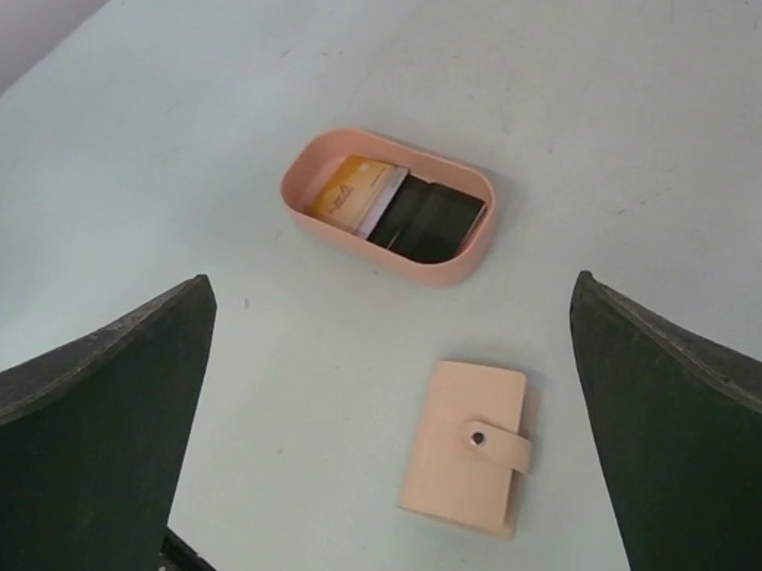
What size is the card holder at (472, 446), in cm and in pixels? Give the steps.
Real size ~ 10.5 cm
Edges: (454, 523), (493, 368)
Size in the image = sqrt((493 - 454)**2 + (523 - 368)**2) = 160 px
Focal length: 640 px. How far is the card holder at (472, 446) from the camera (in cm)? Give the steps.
Distance = focal length * real size / size in the image = 640 * 10.5 / 160 = 42.0 cm
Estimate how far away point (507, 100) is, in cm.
62.3
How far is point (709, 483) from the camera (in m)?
0.08
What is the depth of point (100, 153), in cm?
69.6
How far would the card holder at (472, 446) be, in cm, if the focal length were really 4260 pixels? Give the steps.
Distance = focal length * real size / size in the image = 4260 * 10.5 / 160 = 279.6 cm
